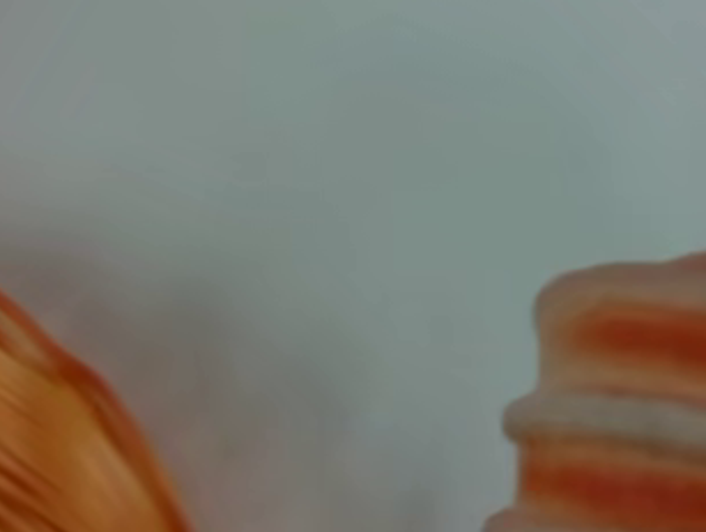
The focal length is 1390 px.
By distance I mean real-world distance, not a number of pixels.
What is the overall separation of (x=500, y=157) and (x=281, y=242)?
2.02 inches

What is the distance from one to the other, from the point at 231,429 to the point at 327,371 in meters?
0.024

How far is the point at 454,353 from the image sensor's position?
0.293 meters

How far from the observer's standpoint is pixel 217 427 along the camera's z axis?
297 millimetres

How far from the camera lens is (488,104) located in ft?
1.000

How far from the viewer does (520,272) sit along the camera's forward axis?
29.5 centimetres

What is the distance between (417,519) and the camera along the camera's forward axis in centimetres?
28.6

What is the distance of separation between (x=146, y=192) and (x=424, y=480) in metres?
0.089

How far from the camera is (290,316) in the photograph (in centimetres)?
30.0

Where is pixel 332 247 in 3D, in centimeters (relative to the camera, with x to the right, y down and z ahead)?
(-0.5, -0.4, 30.2)

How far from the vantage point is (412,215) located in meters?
0.301

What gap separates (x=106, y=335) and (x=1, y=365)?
0.085 ft

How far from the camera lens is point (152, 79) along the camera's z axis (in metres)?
0.318

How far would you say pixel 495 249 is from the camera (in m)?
0.297

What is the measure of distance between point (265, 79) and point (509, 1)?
0.189 ft

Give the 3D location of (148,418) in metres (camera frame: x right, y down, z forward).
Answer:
(-0.044, 0.032, 0.300)

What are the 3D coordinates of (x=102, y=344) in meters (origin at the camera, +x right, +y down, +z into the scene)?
(-0.054, 0.017, 0.305)

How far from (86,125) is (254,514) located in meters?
0.096
